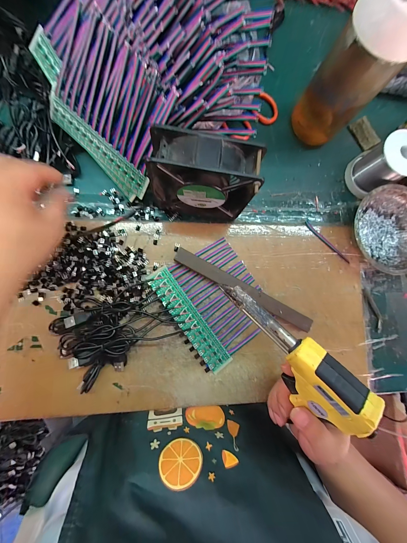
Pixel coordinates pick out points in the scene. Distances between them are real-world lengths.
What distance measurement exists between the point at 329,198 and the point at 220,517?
418 mm

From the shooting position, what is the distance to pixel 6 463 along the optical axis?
1.840ft

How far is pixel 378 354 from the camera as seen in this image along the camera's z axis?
0.34 metres

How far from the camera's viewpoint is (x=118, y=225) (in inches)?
12.07

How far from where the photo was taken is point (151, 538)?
0.17 meters

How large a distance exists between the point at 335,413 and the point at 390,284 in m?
0.26

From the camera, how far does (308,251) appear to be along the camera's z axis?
1.096ft

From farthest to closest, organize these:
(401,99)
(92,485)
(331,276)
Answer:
(401,99) > (331,276) > (92,485)

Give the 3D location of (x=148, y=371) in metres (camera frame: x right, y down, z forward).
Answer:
(-0.076, 0.138, 0.295)

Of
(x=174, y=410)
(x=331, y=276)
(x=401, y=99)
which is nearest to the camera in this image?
(x=174, y=410)

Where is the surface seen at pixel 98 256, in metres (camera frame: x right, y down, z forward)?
(-0.144, -0.021, 0.294)

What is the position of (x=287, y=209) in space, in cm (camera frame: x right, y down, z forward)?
(13.4, -9.9, 34.3)

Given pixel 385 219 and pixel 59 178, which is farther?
pixel 385 219

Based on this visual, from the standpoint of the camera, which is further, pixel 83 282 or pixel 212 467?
pixel 83 282

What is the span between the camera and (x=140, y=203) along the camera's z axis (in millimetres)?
316

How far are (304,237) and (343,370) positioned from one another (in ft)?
0.67

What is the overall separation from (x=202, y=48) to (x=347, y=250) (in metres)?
0.33

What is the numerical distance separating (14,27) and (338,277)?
0.58 m

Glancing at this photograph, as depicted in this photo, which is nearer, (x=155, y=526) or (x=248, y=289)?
(x=155, y=526)

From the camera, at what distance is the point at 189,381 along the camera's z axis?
299 mm

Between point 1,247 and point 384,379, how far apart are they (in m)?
0.51

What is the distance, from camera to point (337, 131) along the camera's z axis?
0.33 meters

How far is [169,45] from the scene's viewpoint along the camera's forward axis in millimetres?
208
